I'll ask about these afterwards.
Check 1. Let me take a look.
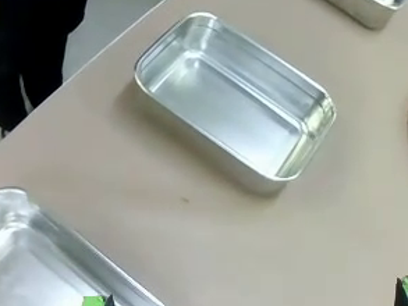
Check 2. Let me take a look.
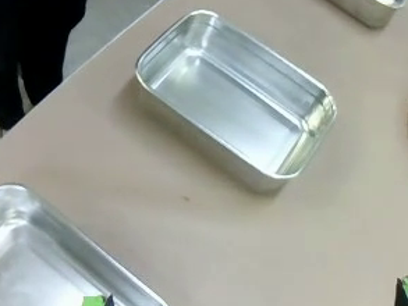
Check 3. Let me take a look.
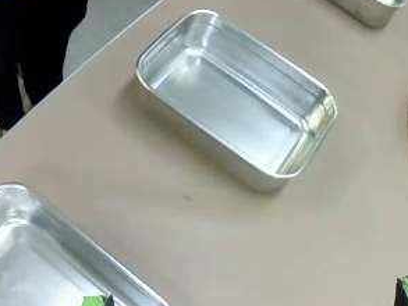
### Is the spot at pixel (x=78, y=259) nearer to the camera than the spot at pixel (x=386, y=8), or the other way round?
The spot at pixel (x=78, y=259).

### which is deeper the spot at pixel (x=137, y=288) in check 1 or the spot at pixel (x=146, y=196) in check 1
The spot at pixel (x=146, y=196) in check 1.

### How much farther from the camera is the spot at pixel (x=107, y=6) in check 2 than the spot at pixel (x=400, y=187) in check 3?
118.3 cm.

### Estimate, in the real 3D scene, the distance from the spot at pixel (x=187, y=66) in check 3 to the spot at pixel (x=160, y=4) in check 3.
9.3 cm.

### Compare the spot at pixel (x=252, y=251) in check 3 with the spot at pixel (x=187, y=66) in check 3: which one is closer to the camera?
The spot at pixel (x=252, y=251) in check 3.

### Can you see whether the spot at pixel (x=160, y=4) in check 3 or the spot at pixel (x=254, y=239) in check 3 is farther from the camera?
The spot at pixel (x=160, y=4) in check 3.

